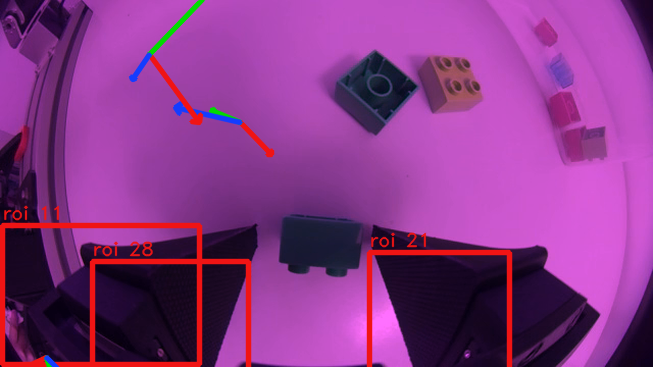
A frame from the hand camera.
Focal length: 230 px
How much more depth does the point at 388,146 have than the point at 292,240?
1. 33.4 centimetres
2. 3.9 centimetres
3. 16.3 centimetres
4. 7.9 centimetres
2

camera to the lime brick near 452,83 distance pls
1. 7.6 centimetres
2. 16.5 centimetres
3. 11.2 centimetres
3

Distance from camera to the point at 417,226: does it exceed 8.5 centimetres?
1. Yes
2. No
1

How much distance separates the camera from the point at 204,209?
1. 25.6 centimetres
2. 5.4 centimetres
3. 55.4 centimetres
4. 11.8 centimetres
4

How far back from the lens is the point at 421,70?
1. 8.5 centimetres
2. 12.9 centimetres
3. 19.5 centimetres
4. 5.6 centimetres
2

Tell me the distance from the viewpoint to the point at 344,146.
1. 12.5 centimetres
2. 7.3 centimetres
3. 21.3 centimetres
1

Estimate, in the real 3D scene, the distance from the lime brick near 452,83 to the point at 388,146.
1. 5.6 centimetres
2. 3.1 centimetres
1

